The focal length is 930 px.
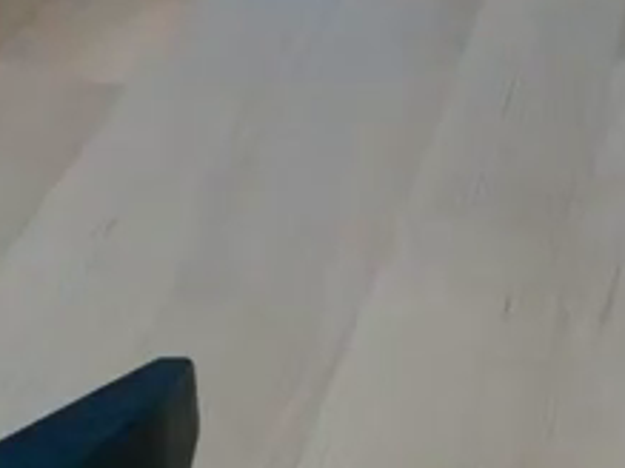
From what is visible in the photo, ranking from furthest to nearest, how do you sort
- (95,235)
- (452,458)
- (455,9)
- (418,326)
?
(455,9) > (95,235) > (418,326) > (452,458)

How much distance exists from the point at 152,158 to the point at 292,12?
7.5cm

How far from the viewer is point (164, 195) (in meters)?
0.26

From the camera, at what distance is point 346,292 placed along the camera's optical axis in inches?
9.08

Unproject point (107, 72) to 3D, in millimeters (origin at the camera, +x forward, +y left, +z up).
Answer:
(291, 62, 49)

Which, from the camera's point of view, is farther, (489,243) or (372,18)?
(372,18)

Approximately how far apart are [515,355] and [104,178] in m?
0.12

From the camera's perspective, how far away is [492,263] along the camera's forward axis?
0.766 feet

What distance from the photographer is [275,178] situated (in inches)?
10.13

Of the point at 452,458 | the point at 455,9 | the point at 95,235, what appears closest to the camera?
the point at 452,458

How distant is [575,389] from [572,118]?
9.2 cm

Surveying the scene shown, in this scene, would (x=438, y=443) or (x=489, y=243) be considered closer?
(x=438, y=443)

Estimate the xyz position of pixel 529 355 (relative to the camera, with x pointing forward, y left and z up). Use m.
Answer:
(0.215, -0.052, -0.029)

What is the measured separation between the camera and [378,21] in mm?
300

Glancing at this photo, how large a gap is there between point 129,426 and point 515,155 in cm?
18.9

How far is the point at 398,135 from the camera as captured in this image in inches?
10.44

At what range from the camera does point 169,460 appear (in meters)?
0.10

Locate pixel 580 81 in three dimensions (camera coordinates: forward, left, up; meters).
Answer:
(0.276, -0.082, 0.047)

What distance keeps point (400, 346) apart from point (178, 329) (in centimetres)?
5.4

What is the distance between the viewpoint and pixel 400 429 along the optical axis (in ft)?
0.67

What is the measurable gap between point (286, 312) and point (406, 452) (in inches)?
1.86

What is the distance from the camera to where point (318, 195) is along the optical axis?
0.25 meters

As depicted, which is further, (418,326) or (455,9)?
(455,9)
